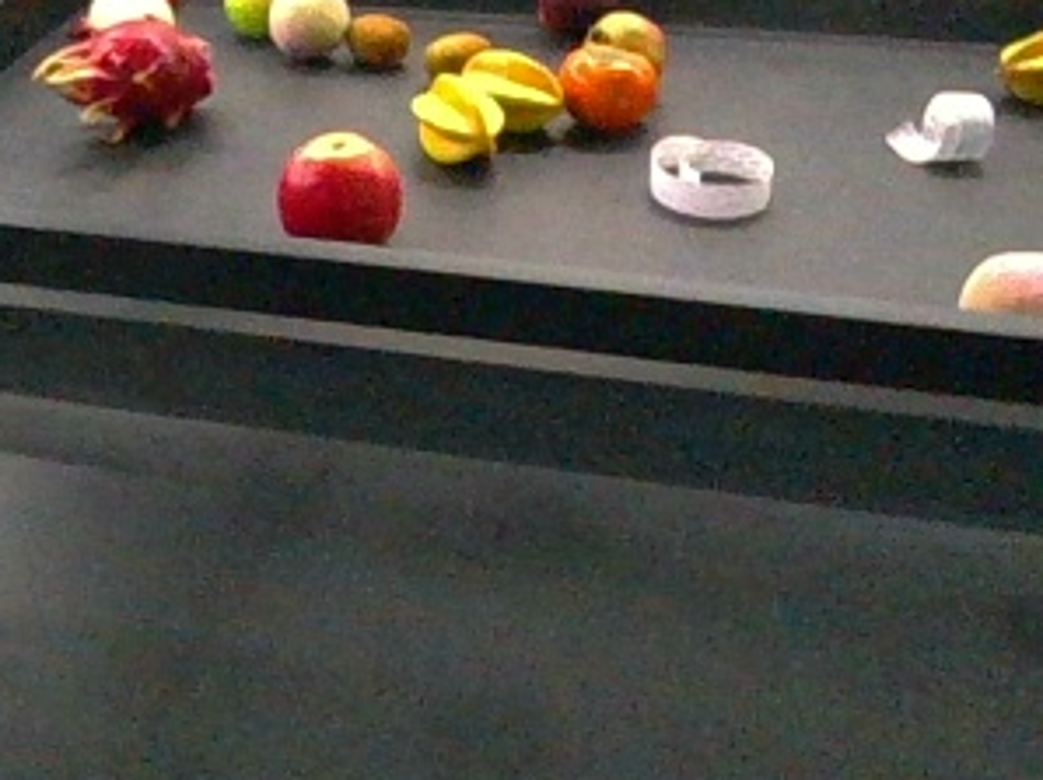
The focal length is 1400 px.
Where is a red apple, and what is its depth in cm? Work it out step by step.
Position in the image: (341, 183)
Edges: (278, 188), (404, 188)
Size in the image = 404 - 278 = 126 px
True size: about 9.7 cm
Depth = focal length * true size / size in the image = 1400 * 9.7 / 126 = 107.8 cm
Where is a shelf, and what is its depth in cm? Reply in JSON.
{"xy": [799, 239], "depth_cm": 108.6}
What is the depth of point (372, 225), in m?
1.071
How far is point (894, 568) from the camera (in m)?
0.730
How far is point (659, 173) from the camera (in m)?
1.161
